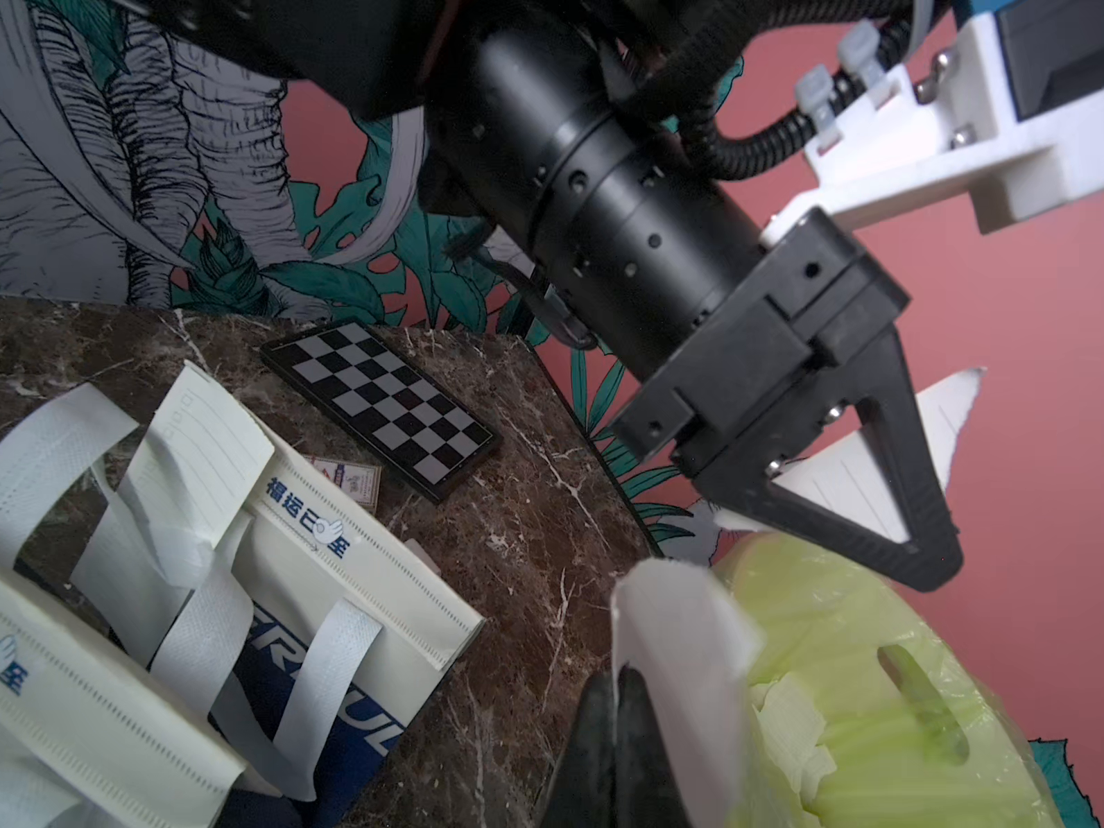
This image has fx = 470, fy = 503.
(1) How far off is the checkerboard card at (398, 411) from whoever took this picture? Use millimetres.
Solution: 611
